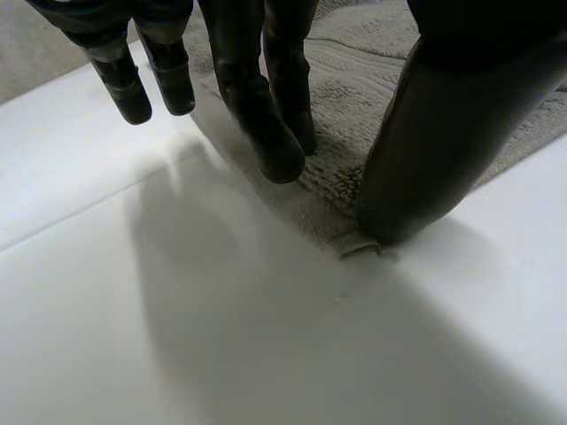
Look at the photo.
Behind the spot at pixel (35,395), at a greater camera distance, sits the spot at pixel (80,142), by 6 inches.
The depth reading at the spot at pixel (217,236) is 5 inches.
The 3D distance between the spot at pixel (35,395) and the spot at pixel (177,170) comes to 4 inches.
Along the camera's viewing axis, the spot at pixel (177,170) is 7 inches out.
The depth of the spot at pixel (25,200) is 8 inches.
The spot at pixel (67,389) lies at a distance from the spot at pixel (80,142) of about 8 inches.
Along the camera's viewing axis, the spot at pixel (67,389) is 4 inches out.
